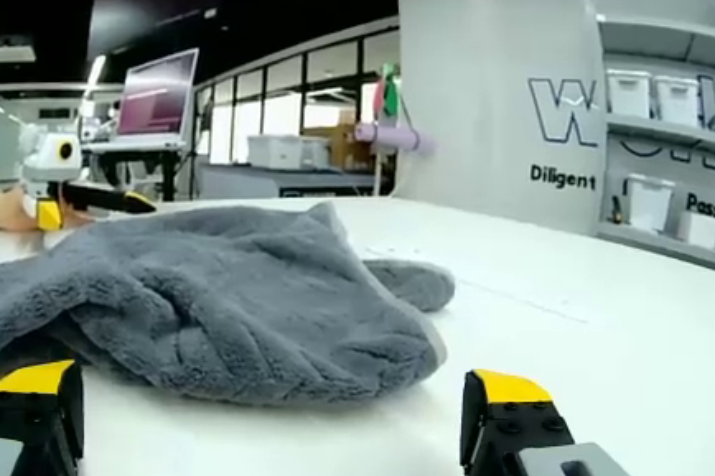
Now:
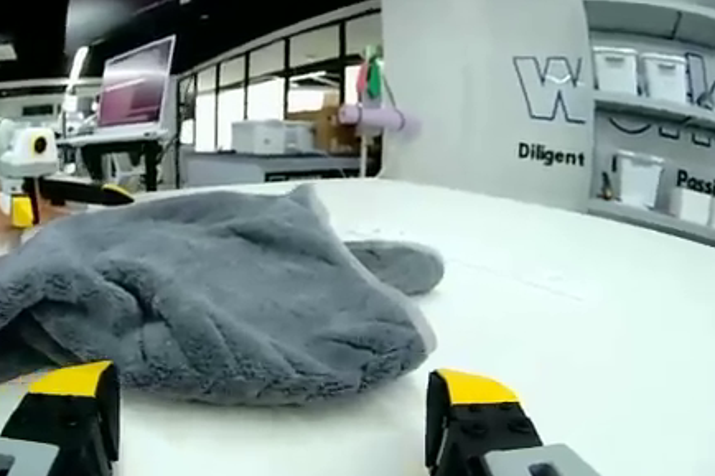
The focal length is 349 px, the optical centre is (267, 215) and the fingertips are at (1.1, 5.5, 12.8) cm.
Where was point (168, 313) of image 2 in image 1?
[205, 320]
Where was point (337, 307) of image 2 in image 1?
[357, 319]
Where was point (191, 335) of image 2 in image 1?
[227, 340]
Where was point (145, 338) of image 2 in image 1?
[181, 342]
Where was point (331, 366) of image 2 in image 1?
[353, 372]
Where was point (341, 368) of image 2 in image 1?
[361, 374]
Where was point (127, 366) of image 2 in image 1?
[162, 367]
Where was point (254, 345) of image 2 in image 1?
[283, 352]
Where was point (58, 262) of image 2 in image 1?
[99, 268]
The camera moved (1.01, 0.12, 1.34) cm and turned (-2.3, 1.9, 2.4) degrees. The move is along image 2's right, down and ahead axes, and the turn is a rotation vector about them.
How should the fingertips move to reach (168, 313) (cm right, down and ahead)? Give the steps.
In image 1: (205, 320)
Lens distortion: too large to triangulate
Estimated depth ≈ 14.0 cm
Right of the camera ≈ -4.2 cm
Down from the camera ≈ 4.2 cm
From the fingertips = (right, down, depth) − fingertips = (-4.2, 4.2, 14.0) − (1.1, 5.5, 12.8) = (-5.3, -1.3, 1.2) cm
If I closed now, would that point be between the fingertips? no
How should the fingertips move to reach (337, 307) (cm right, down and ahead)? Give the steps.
In image 1: (357, 319)
Lens distortion: too large to triangulate
Estimated depth ≈ 17.7 cm
Right of the camera ≈ 3.7 cm
Down from the camera ≈ 4.8 cm
From the fingertips = (right, down, depth) − fingertips = (3.7, 4.8, 17.7) − (1.1, 5.5, 12.8) = (2.6, -0.7, 4.9) cm
If I closed now, would that point be between the fingertips? no
